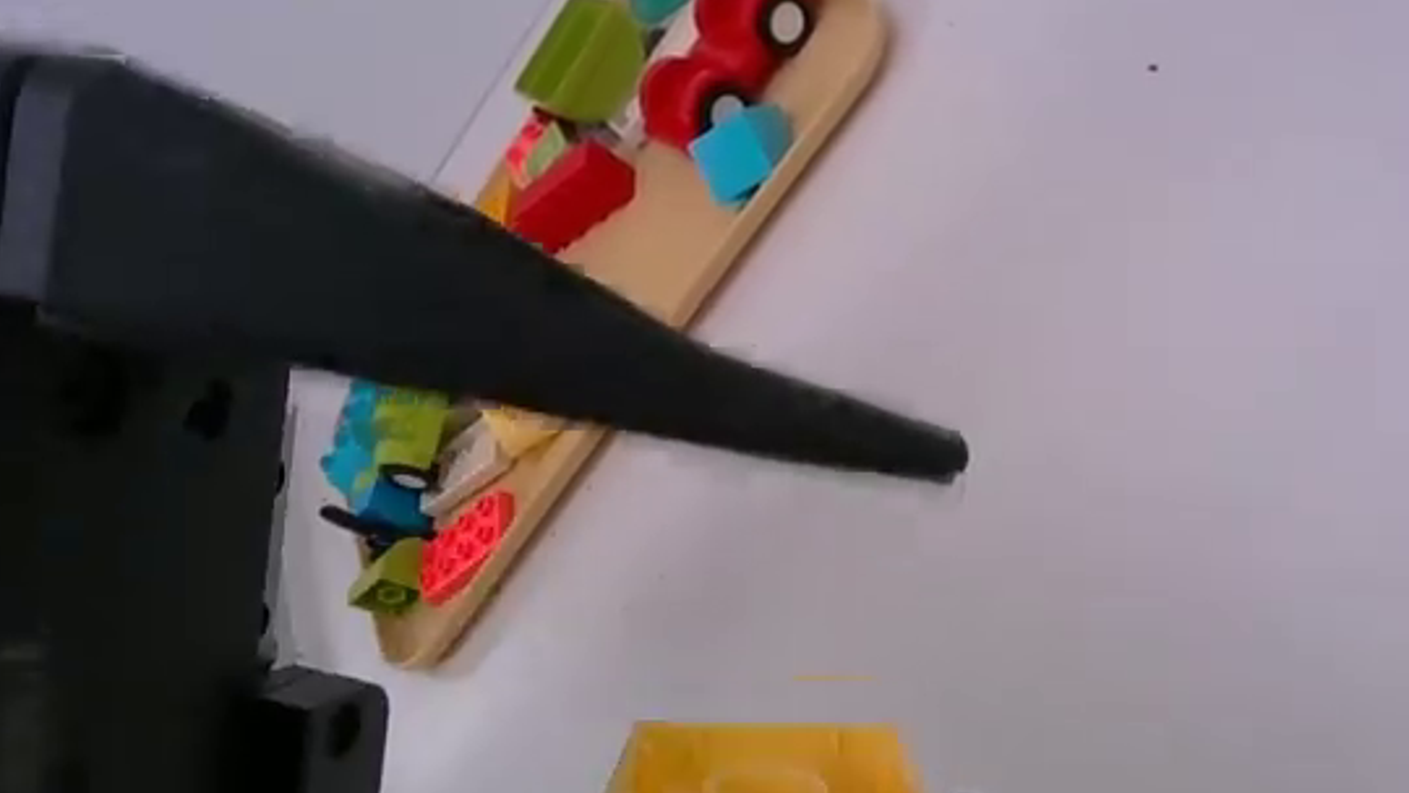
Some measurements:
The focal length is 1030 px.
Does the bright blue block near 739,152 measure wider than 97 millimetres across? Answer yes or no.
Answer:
No
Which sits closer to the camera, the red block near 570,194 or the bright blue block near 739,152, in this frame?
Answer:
The bright blue block
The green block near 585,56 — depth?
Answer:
514 millimetres
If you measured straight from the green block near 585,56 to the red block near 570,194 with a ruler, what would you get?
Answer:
70 millimetres
